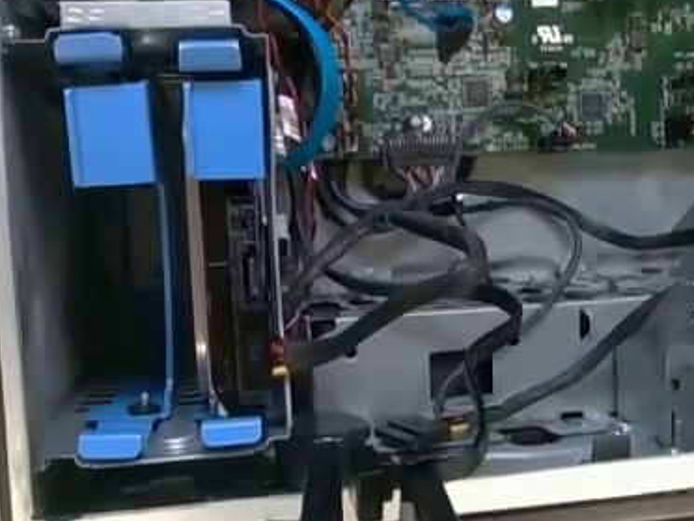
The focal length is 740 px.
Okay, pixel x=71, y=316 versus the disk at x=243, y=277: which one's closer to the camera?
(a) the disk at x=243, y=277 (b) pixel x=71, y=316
(a)

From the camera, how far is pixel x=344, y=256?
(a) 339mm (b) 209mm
(a)

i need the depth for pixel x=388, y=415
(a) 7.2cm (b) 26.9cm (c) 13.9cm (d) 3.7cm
(b)

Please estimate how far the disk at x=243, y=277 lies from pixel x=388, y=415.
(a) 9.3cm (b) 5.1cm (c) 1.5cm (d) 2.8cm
(a)

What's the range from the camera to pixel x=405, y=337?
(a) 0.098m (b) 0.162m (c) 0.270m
(c)

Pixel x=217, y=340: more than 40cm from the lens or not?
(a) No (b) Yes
(a)

